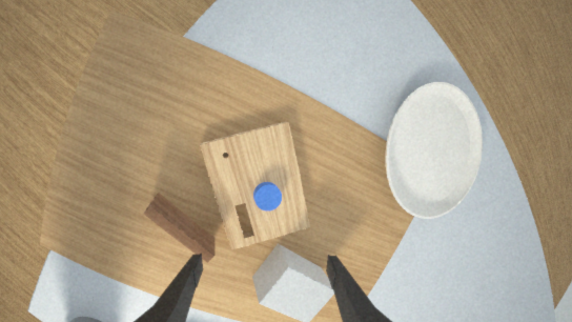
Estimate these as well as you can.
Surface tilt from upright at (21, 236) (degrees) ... 90
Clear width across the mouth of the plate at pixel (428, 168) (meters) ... 0.177
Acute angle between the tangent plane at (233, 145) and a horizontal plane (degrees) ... 0
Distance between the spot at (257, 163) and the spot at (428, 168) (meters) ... 0.232
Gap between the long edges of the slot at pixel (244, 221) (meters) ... 0.012
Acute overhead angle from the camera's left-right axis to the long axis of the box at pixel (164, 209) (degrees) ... 45
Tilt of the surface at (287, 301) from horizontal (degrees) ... 0
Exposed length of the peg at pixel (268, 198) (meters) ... 0.013
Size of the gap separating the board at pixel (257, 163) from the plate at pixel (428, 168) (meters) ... 0.104
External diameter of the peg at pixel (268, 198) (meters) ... 0.028
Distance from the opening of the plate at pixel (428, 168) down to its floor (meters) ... 0.013
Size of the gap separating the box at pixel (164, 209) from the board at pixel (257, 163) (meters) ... 0.015
